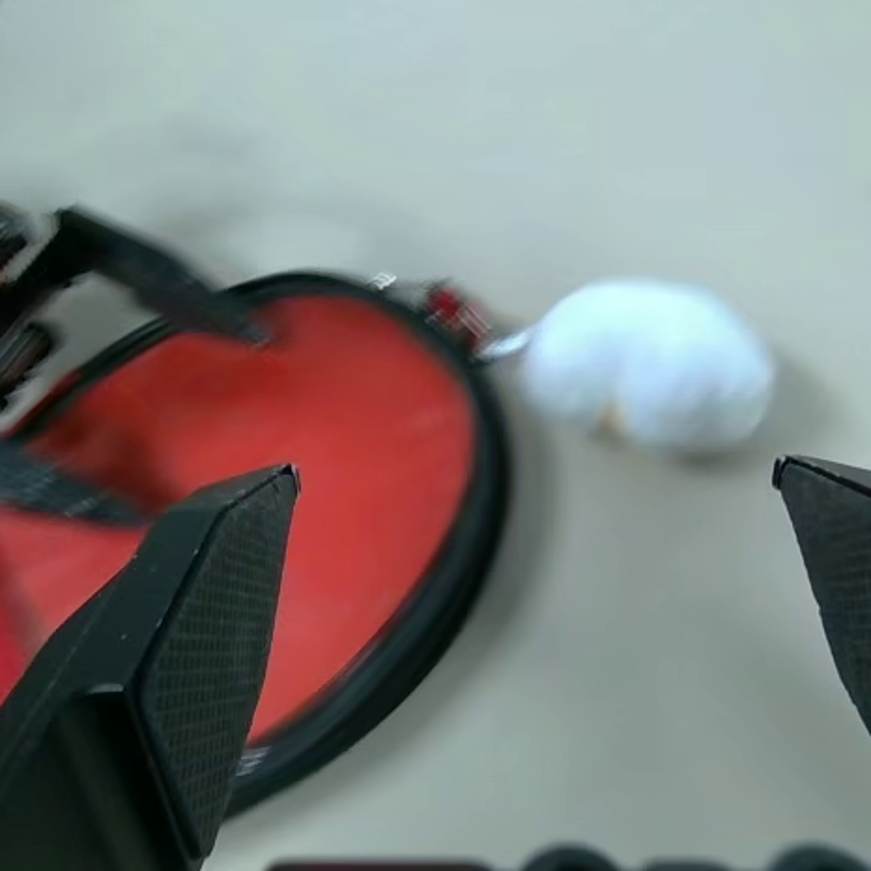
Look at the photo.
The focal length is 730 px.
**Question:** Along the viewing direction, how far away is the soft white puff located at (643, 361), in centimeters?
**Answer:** 18.4

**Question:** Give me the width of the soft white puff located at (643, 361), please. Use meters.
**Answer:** 0.045

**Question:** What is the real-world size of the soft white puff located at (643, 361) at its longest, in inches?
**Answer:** 2.6

